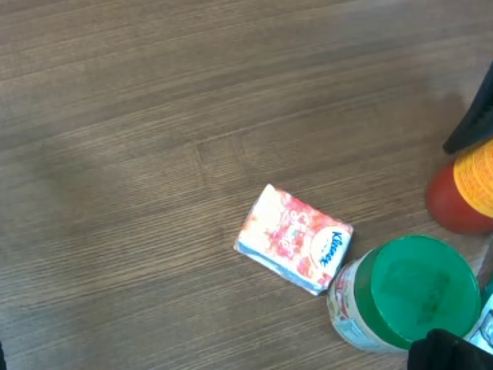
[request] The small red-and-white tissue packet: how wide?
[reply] 7.4 cm.
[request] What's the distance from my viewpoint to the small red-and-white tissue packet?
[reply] 31.6 cm.
